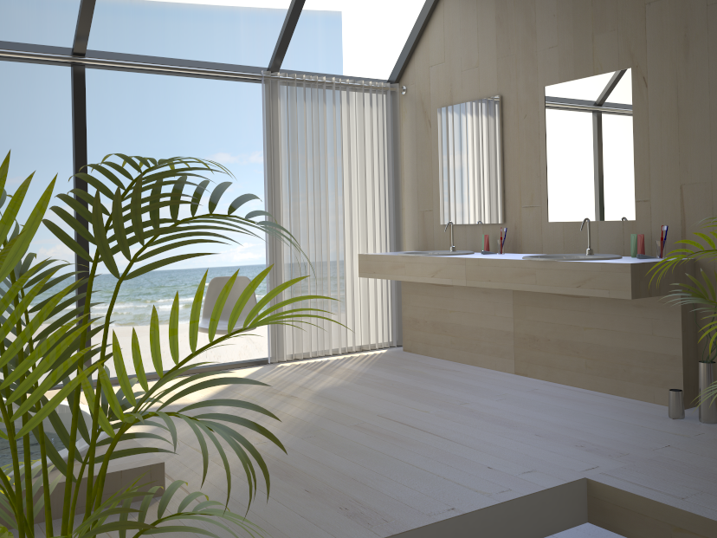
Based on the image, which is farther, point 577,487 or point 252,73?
point 252,73

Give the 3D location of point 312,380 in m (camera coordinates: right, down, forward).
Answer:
(-0.30, 0.71, 4.98)

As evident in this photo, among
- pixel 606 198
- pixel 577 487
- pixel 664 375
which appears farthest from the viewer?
pixel 606 198

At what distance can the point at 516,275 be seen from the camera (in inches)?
173

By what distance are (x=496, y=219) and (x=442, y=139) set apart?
812mm

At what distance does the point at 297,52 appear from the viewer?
15812 mm

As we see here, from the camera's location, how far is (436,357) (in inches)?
224

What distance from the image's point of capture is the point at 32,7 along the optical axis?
46.0 feet

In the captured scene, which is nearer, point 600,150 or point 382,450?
point 382,450

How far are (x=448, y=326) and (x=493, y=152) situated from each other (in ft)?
4.19

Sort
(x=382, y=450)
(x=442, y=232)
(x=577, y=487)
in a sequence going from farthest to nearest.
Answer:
(x=442, y=232)
(x=382, y=450)
(x=577, y=487)

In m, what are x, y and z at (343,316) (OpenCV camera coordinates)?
(-0.11, 0.36, 5.80)

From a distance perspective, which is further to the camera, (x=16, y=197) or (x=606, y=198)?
(x=606, y=198)

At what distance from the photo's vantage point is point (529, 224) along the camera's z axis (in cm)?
501

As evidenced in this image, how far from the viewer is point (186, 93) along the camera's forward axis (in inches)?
599

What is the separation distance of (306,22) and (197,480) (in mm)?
14087

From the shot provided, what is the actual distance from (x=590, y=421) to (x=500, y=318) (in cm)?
135

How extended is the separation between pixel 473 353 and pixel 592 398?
1.16 metres

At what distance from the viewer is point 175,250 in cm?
1531

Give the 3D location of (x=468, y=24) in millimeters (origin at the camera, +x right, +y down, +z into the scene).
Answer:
(784, -1744, 5381)

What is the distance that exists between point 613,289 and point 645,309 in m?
0.43

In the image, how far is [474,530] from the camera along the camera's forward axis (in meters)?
2.71

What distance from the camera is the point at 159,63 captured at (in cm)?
504
